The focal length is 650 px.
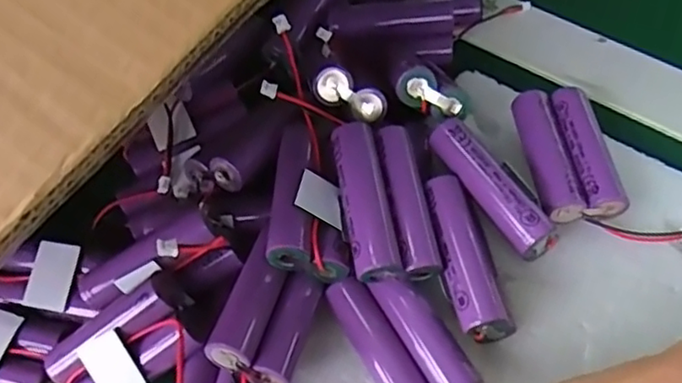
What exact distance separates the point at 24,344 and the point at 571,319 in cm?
24.2

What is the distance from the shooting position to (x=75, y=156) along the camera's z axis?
17.0cm

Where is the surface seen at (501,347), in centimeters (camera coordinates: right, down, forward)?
(6.8, 6.6, 27.7)

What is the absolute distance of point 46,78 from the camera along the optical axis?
0.179m

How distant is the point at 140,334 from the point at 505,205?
158 millimetres

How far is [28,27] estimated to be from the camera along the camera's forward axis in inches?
7.24

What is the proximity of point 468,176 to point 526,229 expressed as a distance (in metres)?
0.033

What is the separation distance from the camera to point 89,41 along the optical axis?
18.4 cm

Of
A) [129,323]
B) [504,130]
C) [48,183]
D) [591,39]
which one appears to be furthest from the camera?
[591,39]

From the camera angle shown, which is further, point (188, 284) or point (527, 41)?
point (527, 41)

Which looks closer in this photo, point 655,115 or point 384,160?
point 384,160

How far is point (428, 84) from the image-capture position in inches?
11.35

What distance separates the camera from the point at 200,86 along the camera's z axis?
0.332 metres

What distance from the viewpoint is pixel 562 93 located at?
313mm

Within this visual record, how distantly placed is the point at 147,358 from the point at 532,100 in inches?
8.20

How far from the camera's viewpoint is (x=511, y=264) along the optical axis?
0.969 feet

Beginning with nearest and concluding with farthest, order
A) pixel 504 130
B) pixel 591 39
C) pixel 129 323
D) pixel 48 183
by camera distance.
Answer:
pixel 48 183 < pixel 129 323 < pixel 504 130 < pixel 591 39

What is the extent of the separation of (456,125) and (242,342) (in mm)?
129

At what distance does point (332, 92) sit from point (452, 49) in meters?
0.094

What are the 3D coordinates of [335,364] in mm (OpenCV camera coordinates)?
(-2, 73, 276)

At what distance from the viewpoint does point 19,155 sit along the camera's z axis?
0.169 meters

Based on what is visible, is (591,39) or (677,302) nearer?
(677,302)

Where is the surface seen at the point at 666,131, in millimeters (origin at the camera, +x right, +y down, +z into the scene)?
(165, -31, 331)
